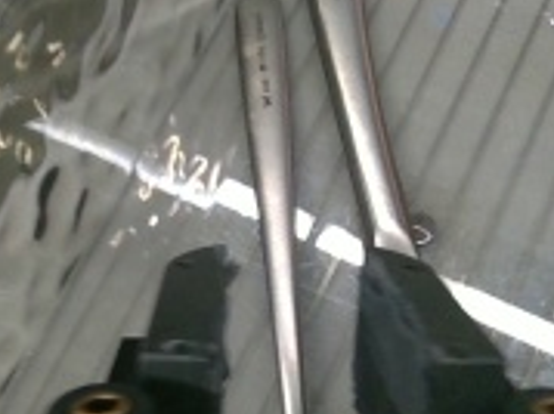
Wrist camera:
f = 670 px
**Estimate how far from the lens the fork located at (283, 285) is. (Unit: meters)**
0.16 meters

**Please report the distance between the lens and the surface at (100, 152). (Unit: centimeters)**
16 centimeters

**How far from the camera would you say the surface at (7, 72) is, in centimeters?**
12 centimeters

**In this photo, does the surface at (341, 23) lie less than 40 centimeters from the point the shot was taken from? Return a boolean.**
true

